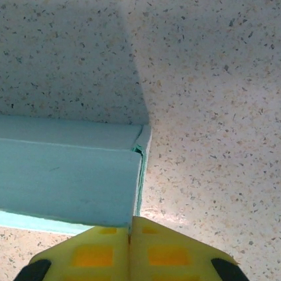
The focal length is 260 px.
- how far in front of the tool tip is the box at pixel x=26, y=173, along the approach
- Approx. 0.018 meters.
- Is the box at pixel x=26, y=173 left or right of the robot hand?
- Left, I think.
